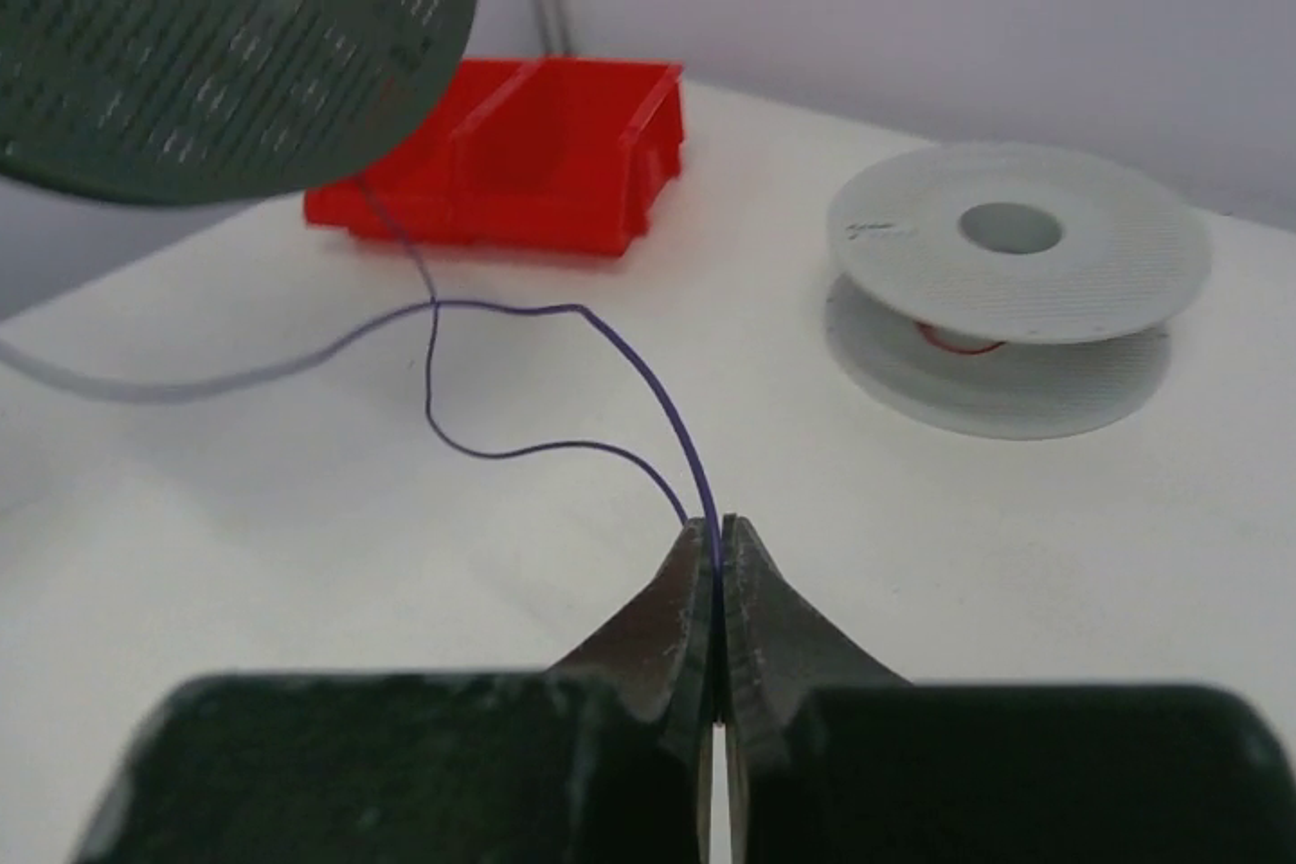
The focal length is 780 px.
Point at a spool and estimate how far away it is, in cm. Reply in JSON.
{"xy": [1025, 260], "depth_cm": 39.6}
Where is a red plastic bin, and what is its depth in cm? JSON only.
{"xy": [537, 162], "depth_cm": 60.9}
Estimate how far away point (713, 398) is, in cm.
43.4
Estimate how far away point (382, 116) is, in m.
0.26
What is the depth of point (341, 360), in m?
0.48
